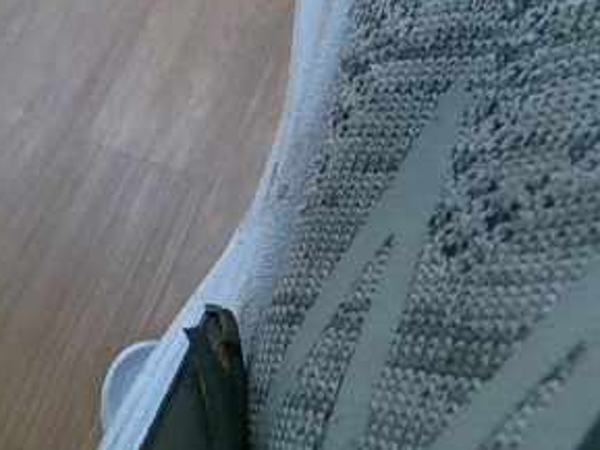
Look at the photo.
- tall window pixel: Not found.
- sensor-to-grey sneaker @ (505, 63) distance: 81 millimetres.
